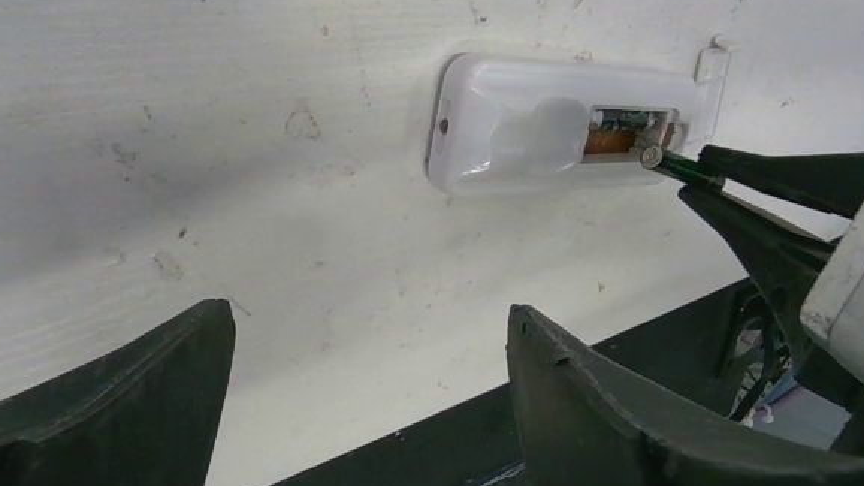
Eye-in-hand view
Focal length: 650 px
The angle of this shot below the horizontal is 45 deg.
